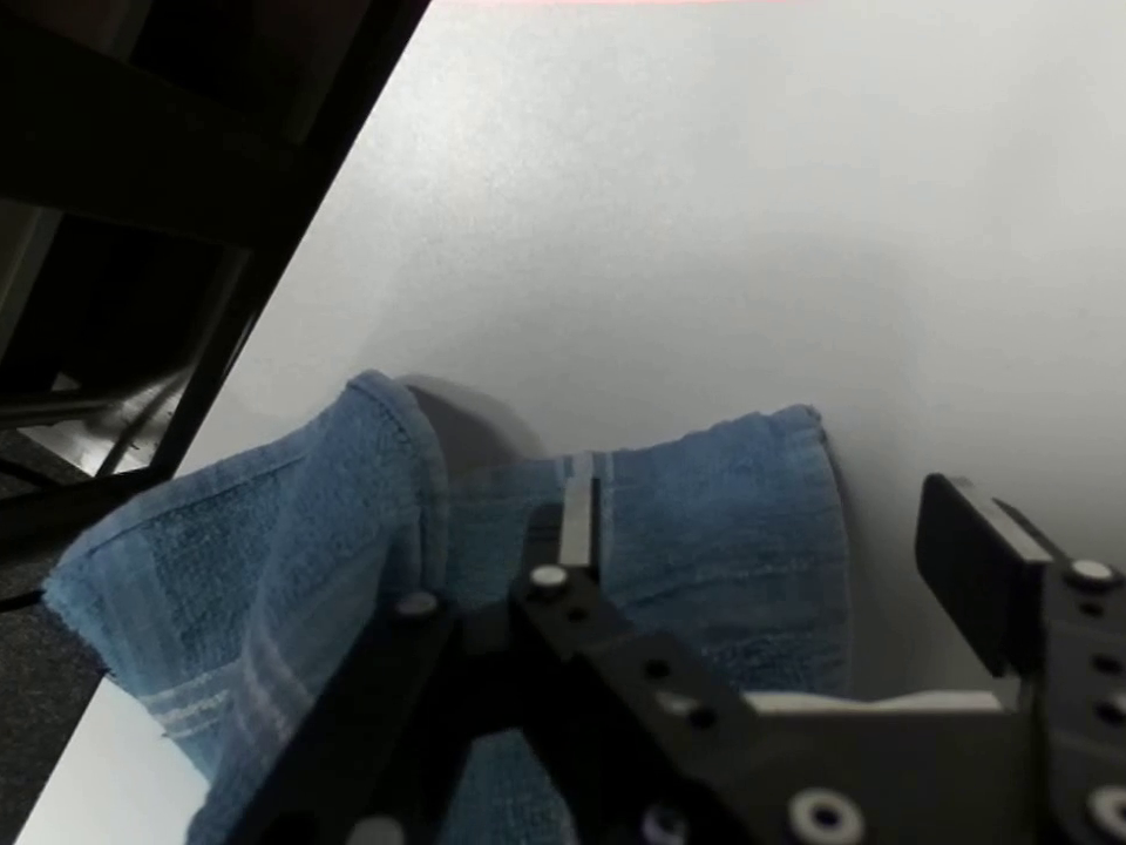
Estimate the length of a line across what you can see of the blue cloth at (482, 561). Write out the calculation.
Actual size ≈ 18.9 cm
Opposite edges: (100, 654), (833, 476)
Apparent size = √((833 − 100)² + (654 − 476)²) = 754 px
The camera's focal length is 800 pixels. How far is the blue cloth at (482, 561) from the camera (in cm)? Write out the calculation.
Depth = focal length × actual size ÷ apparent size = 800 × 18.9 ÷ 754 = 20.1 cm
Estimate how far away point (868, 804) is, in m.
0.072
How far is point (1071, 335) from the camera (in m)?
0.192
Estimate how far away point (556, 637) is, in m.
0.106
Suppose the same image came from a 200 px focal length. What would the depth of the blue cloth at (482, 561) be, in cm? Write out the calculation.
Depth = focal length × actual size ÷ apparent size = 200 × 18.9 ÷ 754 = 5.0 cm
